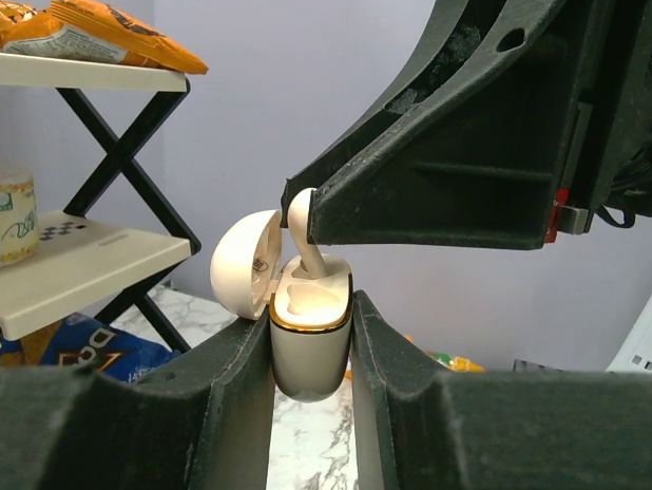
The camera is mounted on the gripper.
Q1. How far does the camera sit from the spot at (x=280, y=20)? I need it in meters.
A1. It's roughly 0.690 m from the lens.

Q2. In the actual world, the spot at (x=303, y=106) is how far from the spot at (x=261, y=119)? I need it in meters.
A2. About 0.086 m apart.

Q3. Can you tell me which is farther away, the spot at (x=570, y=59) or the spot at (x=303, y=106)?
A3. That's the spot at (x=303, y=106).

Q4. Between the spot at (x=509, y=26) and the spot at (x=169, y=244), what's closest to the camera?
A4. The nearer one is the spot at (x=509, y=26).

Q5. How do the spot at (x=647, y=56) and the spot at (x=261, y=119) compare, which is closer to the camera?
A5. the spot at (x=647, y=56)

